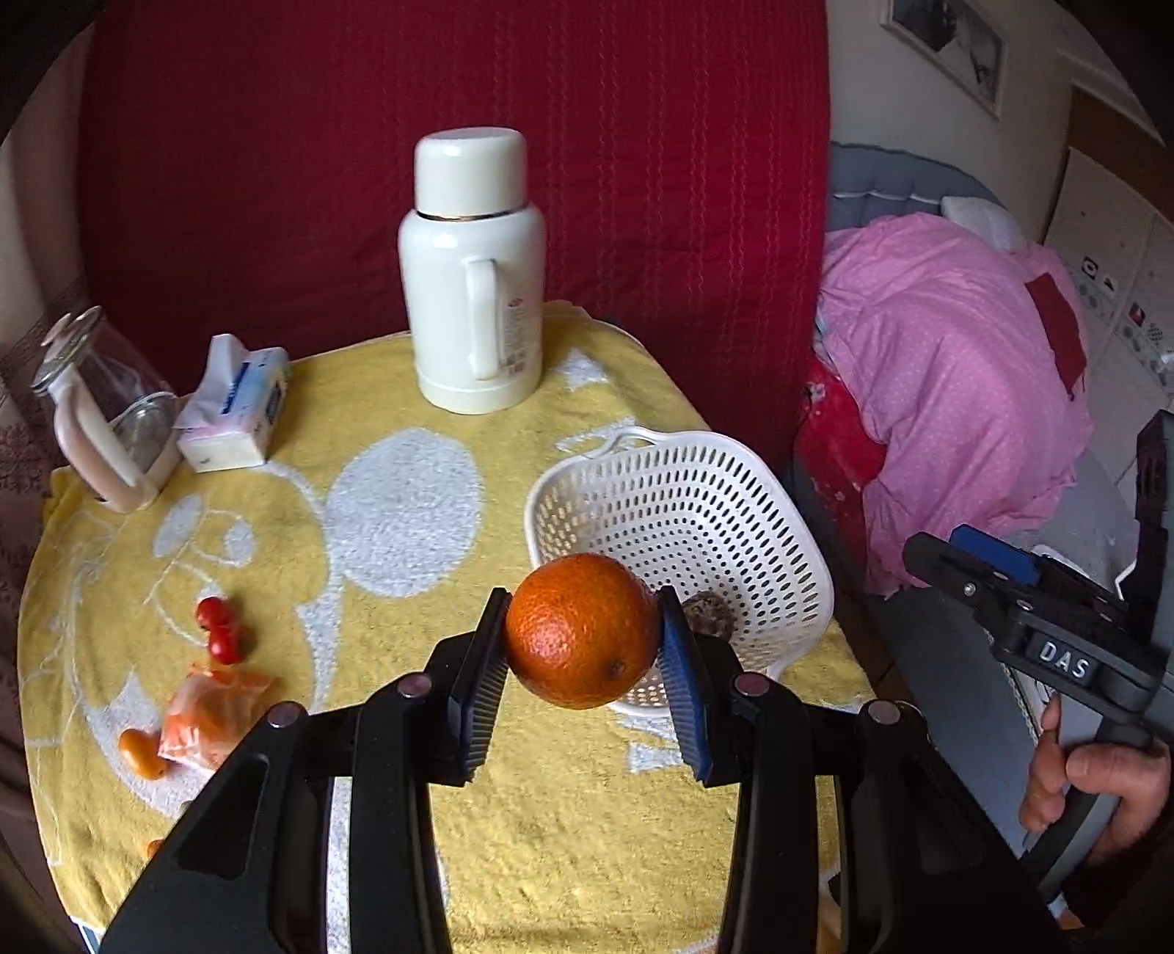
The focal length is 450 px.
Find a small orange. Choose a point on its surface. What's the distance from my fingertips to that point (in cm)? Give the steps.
Where the fingertips would meet: pixel (581, 601), depth ≈ 13.1 cm
Small orange: pixel (580, 621), depth ≈ 9.7 cm
Forward = object depth - fingertip depth = 9.7 - 13.1 = -3.4 cm
Right of the fingertips ≈ 0.0 cm
Down from the fingertips ≈ -0.4 cm
Distance = √(forward² + right² + down²) = √((-3.4)² + 0.0² + (-0.4)²) = 3.4 cm
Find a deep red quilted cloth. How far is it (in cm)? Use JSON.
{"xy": [662, 147], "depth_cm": 71.2}
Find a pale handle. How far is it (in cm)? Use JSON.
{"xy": [478, 269], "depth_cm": 28.2}
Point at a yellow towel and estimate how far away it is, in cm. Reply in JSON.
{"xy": [368, 544], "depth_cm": 30.9}
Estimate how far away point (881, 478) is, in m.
0.893
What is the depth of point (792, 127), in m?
0.714
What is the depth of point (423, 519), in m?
0.327
